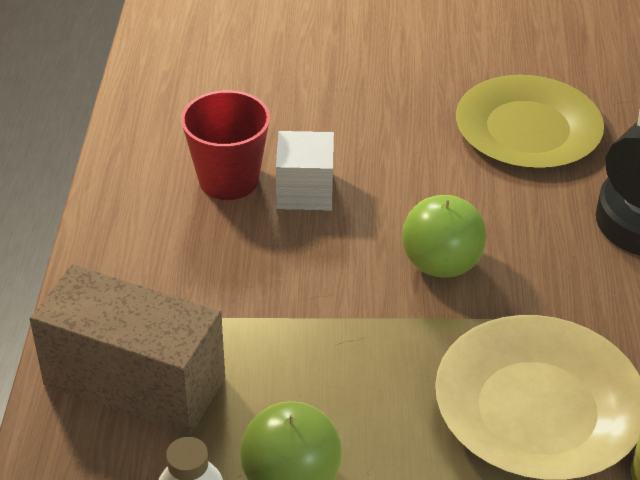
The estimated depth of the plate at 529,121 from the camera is 1.44 metres.
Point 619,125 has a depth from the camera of 1.44 metres.
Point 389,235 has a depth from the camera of 1.31 metres.
